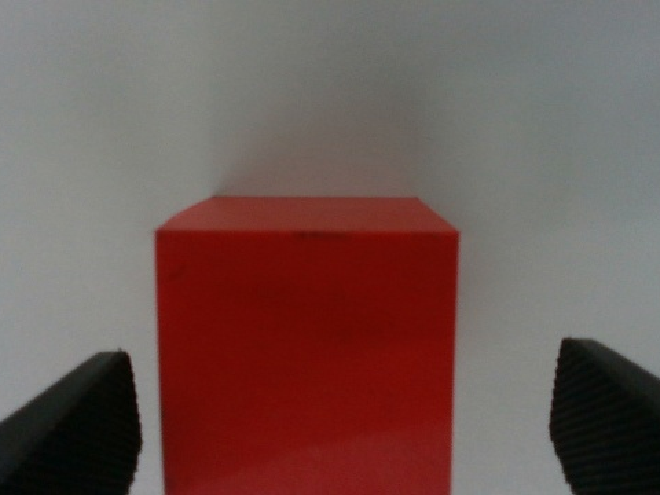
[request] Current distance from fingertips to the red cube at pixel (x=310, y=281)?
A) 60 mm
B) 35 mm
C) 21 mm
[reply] B)
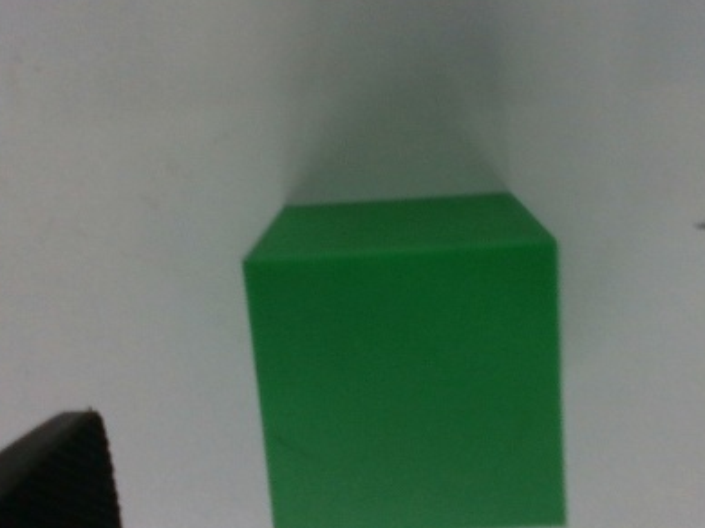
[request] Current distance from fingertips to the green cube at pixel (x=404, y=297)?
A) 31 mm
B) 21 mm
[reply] A)
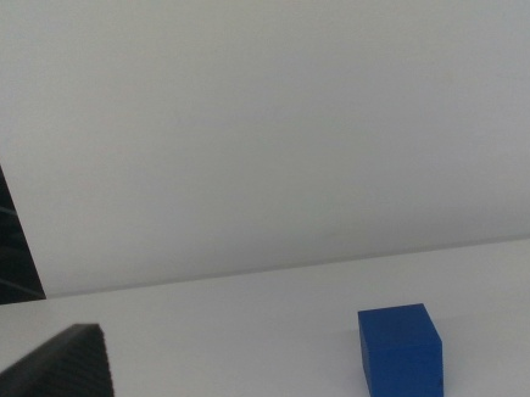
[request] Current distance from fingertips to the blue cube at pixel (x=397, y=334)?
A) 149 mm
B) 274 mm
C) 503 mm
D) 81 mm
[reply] B)
